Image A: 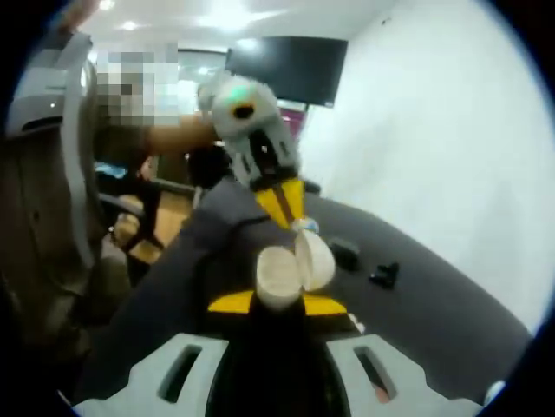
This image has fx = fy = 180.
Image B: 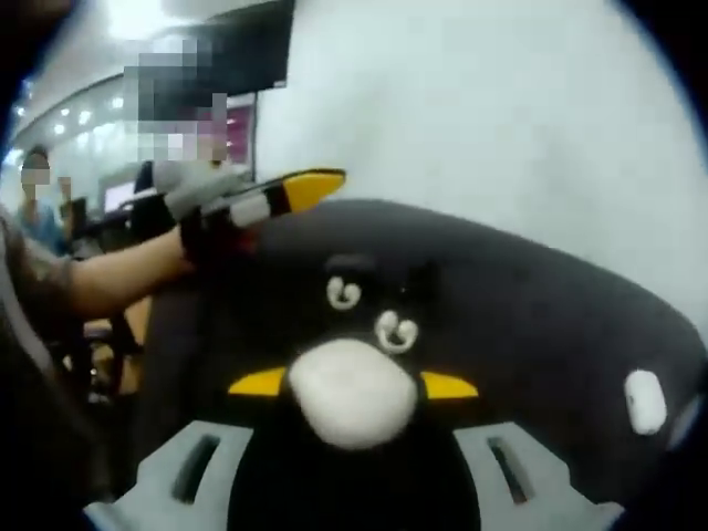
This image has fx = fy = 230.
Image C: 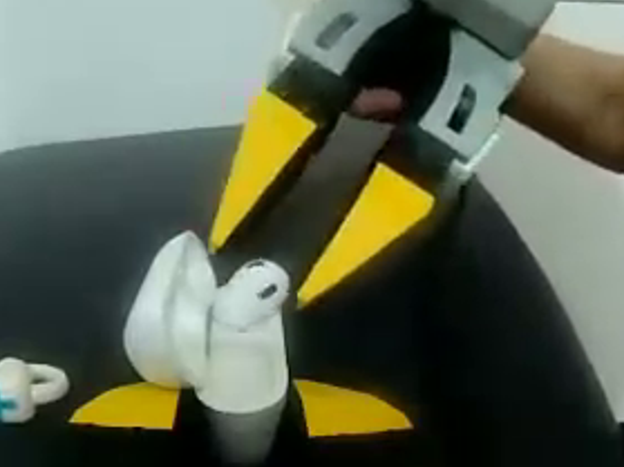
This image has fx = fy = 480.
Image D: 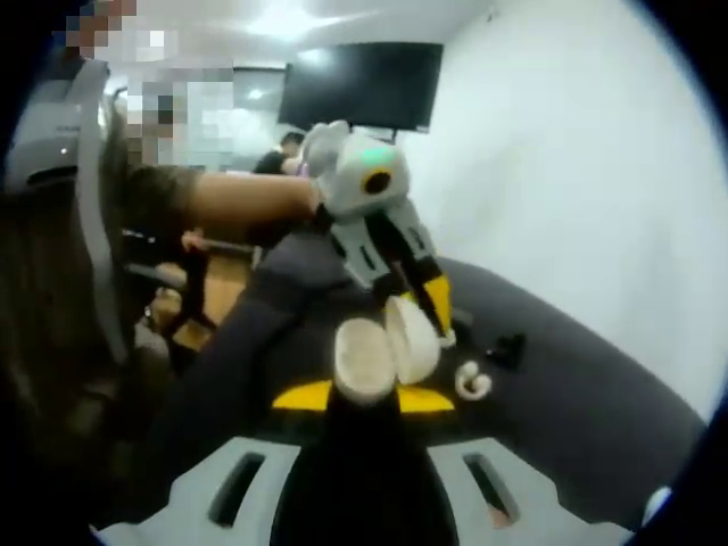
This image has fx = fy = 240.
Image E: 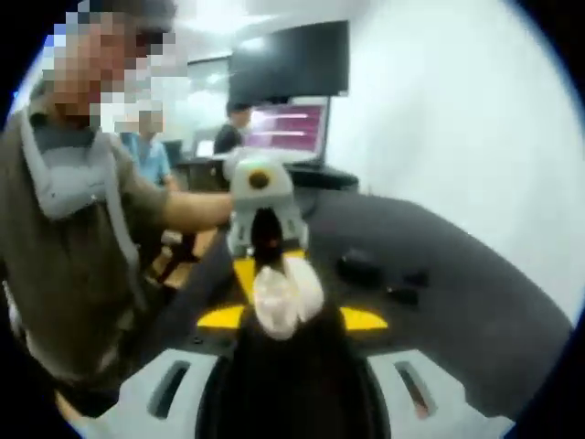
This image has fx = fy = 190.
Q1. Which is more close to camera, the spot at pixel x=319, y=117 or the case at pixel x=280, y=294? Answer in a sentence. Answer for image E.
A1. Pretty sure it's the case at pixel x=280, y=294.

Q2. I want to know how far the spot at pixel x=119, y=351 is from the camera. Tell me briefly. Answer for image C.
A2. Depth: 0.164 m.

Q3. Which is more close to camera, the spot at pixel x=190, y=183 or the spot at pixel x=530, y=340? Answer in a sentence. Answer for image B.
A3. The spot at pixel x=530, y=340 is in front.

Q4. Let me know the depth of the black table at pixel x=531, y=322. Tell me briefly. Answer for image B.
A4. Roughly 0.163 m from the viewpoint.

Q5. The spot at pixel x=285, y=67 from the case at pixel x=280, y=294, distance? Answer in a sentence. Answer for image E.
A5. The distance is about 0.849 m.

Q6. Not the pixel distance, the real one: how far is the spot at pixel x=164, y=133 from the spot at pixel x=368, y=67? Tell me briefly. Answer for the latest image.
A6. approx 2.836 m

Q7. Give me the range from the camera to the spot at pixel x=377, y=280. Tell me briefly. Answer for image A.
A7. 0.193 m.

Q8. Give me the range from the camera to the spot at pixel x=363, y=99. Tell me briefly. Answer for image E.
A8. Roughly 1.207 m.

